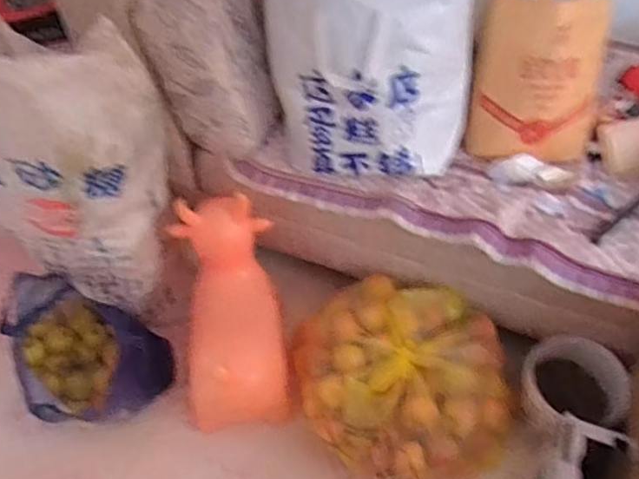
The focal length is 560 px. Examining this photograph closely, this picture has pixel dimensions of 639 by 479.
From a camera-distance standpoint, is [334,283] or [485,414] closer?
[485,414]

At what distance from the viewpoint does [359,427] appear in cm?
114.1

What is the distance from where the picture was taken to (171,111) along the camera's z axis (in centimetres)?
125.6

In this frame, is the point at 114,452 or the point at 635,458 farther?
the point at 114,452

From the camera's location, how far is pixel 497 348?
1253 mm

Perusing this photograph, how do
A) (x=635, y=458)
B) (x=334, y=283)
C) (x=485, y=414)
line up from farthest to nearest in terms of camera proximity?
(x=334, y=283)
(x=485, y=414)
(x=635, y=458)

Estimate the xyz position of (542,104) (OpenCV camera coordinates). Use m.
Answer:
(0.473, -0.284, 1.196)

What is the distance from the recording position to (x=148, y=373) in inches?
50.23

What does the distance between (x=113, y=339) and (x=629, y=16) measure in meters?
1.687

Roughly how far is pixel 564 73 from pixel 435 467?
857 mm

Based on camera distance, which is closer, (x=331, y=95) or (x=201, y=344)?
(x=331, y=95)

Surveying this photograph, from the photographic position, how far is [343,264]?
1.436 m

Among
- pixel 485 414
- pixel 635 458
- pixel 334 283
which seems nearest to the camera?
pixel 635 458

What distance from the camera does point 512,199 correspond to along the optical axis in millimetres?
1186

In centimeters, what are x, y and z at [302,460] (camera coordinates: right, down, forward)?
(-3.8, 50.3, 123.3)

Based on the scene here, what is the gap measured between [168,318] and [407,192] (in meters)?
0.688

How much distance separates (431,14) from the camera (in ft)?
3.415

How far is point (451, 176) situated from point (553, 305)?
1.189 feet

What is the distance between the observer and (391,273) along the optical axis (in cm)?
135.5

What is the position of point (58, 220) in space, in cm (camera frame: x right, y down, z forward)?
(-52.6, -3.5, 114.1)

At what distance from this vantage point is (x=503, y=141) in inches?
49.21

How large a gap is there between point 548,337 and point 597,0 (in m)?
0.714

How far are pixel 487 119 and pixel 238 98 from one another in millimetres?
542
